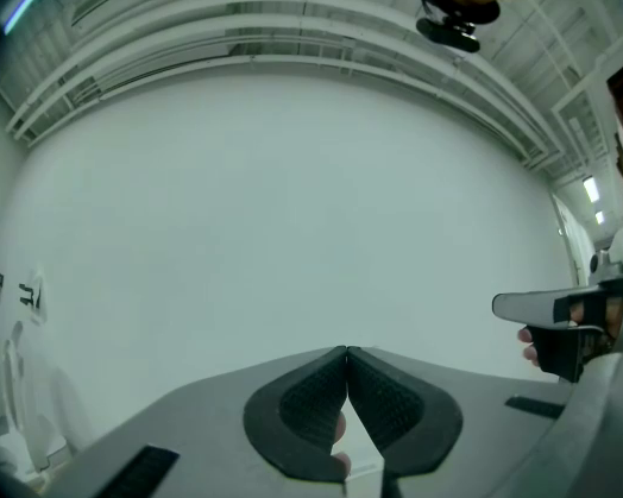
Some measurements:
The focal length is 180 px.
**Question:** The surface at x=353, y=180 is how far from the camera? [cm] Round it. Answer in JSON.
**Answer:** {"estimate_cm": 66}

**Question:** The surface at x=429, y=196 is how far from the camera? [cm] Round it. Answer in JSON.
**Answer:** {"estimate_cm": 68}

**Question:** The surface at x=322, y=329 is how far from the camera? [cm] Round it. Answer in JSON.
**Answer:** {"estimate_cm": 49}

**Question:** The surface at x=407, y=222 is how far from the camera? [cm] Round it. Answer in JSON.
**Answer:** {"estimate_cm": 62}

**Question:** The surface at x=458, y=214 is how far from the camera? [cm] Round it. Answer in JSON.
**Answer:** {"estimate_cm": 67}

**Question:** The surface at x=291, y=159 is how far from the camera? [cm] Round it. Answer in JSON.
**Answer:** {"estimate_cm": 67}

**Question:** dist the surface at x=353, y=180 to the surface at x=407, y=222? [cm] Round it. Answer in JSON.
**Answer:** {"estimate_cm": 27}

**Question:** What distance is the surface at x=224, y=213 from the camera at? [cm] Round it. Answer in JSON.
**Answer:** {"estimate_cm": 58}

